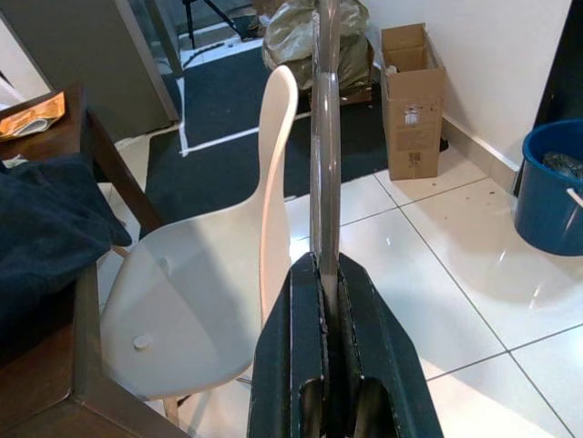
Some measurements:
what depth is the point at (559, 306) at
Report lengths in centimeters. Return JSON.
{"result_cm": 94}
Determine the distance from the point at (318, 324) to the point at (75, 287). Report lengths in centimeters. Return JSON.
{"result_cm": 32}
What's the camera's distance to the point at (35, 328)? Report lengths in centimeters. Return JSON.
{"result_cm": 29}
Estimate the distance between the camera and the point at (25, 106). Report lengths in centimeters. Return JSON.
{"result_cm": 73}
Quick sanity check: the point at (179, 412) more than 41 centimetres out from the camera? Return JSON.
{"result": true}
Can you tell if the point at (168, 402) is more than 60 centimetres away from the camera? Return JSON.
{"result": true}
Tell me the distance from the camera to the point at (75, 287). Report lengths in centimeters. Return JSON.
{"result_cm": 32}
how far the point at (168, 402) from the point at (559, 306)
Report lengths in centimeters. Return JSON.
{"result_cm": 99}
